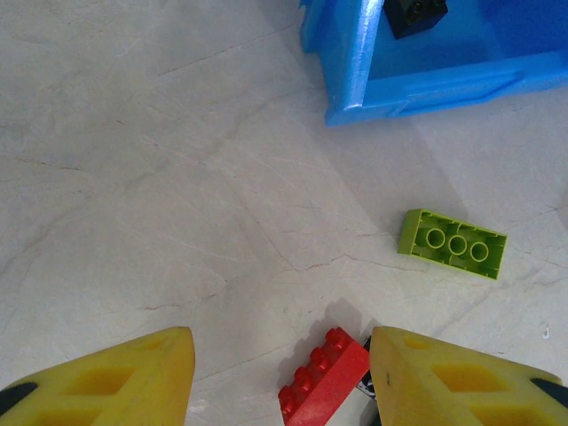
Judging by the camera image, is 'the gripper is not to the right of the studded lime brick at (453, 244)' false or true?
True

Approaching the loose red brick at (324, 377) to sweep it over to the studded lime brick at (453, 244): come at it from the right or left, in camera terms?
Left

